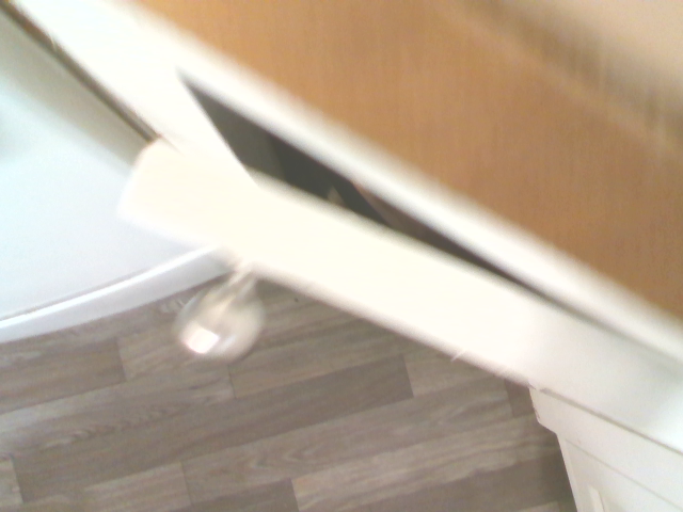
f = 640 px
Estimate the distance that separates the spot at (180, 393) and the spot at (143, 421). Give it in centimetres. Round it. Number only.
7

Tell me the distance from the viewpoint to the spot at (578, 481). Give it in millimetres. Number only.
836

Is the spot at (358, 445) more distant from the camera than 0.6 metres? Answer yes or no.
Yes

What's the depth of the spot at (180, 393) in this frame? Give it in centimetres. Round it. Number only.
95

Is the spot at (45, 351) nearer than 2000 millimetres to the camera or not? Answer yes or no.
Yes

